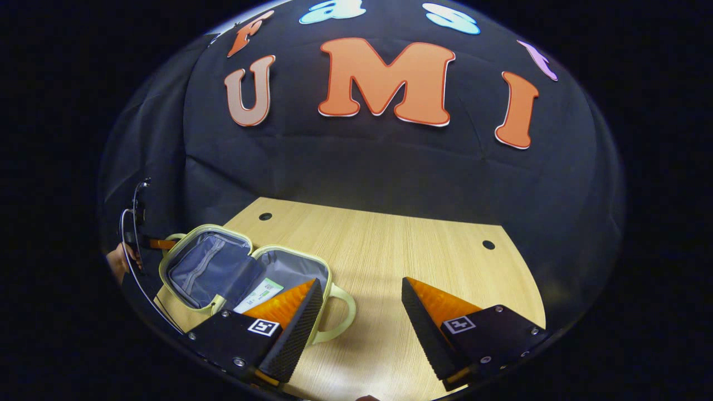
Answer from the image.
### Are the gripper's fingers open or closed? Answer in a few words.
The gripper is open.

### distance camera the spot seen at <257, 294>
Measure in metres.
Around 0.305 m

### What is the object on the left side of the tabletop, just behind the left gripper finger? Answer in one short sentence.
It is an open yellow-green case with a dark grey lining.

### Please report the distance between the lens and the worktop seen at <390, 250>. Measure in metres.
Around 0.505 m

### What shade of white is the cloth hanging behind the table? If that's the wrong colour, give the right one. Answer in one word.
Black

